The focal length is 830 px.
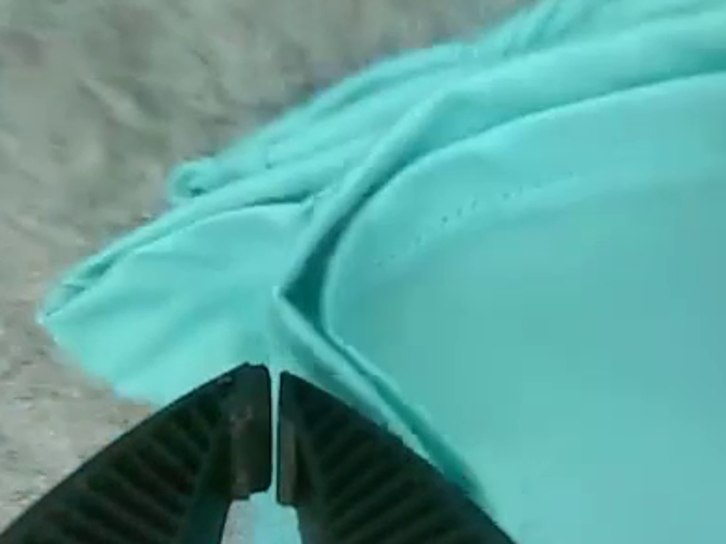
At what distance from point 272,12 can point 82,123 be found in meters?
0.041

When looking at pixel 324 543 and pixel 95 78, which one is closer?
pixel 324 543

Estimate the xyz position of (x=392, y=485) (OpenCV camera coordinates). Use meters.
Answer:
(0.004, 0.027, 0.106)

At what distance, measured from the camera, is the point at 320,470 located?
11.1cm

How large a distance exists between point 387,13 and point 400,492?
7.8cm

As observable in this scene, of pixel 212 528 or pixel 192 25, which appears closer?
pixel 212 528

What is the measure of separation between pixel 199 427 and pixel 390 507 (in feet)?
0.100

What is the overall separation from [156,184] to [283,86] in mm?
31

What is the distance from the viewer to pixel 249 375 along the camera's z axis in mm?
131

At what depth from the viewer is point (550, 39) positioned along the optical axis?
134 millimetres

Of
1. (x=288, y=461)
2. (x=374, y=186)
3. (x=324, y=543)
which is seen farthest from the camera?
(x=374, y=186)

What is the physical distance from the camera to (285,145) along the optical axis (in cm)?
14.5

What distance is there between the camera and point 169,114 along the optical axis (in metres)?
0.149

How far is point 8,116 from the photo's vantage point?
149 millimetres

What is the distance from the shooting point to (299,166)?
0.473ft

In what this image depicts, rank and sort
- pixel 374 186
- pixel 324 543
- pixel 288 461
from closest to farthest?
pixel 324 543, pixel 288 461, pixel 374 186

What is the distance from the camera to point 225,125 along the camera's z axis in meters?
0.149

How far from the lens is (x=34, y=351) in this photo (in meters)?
0.178

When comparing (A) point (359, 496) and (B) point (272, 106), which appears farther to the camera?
(B) point (272, 106)

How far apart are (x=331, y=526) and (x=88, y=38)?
9.3cm

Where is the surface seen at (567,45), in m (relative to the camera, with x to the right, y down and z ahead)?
(0.032, -0.035, 0.131)

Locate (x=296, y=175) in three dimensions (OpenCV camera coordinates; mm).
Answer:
(-12, -17, 145)
